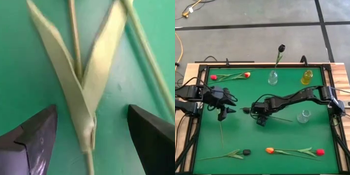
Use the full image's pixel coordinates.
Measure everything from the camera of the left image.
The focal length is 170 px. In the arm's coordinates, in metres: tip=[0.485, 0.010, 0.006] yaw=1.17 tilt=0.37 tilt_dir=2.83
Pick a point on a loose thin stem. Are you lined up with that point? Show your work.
Loose thin stem: pixel (151, 58)
Spot straight below the gripper: (93, 112)
Error right in the image: about 0.040 m
Error up in the image: about 0.036 m
Image right, in the arm's axes = (cos(yaw), sin(yaw)) = (cos(1.17), sin(1.17)) = (0.390, 0.921)
Image up, in the arm's axes = (-sin(yaw), cos(yaw)) = (-0.921, 0.390)
Move = error right * image right + error up * image up = 0.040 * (0.390, 0.921) + 0.036 * (-0.921, 0.390) = (-0.018, 0.051) m
Target = tip + move = (0.485, 0.010) + (-0.018, 0.051) = (0.467, 0.061) m
Distance to move = sqrt((-0.018)^2 + 0.051^2) = 0.054 m
Lined up (within 0.02 m)? 0.054 >= 0.02, so no
